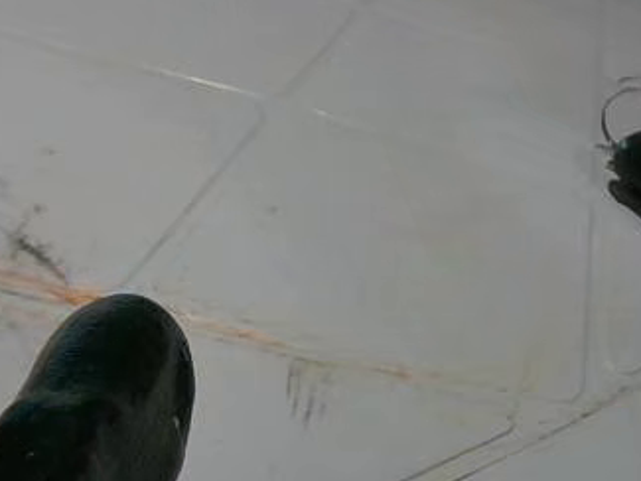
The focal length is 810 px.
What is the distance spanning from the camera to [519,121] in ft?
0.987

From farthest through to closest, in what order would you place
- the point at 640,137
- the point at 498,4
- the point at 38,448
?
1. the point at 498,4
2. the point at 640,137
3. the point at 38,448

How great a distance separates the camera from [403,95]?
29.6 centimetres

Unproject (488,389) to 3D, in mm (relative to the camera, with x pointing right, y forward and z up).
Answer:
(39, 181, -35)

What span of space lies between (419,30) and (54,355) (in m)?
0.295

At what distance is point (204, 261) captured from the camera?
19.7cm

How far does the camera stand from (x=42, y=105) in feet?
0.788

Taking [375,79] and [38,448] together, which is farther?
[375,79]

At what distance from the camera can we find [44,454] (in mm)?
67

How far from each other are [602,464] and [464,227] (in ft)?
0.284

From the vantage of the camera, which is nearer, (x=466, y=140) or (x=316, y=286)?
(x=316, y=286)

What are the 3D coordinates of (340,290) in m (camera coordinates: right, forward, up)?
(0.005, 0.199, -0.013)

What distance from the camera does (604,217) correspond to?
257 millimetres

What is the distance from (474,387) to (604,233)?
95 mm

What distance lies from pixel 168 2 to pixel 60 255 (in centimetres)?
15.8

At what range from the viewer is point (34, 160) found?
21.8cm

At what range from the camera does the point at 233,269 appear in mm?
197

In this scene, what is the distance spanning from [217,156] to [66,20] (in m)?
0.092

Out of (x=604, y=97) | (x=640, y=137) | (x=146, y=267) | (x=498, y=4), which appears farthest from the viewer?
(x=498, y=4)

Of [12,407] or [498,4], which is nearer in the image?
[12,407]

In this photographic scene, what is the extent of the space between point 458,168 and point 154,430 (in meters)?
0.190

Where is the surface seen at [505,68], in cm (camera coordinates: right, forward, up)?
(7.8, 33.9, 7.2)

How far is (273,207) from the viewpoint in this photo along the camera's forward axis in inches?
8.72
